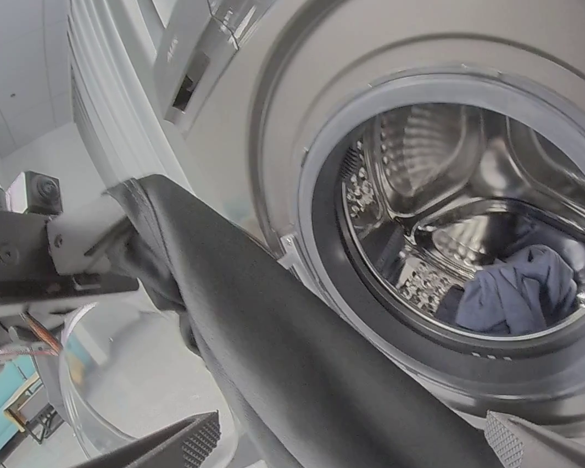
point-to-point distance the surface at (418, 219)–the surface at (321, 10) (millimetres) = 468
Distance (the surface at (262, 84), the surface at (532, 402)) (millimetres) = 404
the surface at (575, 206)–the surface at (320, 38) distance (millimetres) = 424
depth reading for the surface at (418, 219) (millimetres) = 553
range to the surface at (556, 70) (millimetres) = 97
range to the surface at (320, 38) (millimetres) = 191
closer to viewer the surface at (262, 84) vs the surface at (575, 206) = surface at (262, 84)
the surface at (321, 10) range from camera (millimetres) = 174
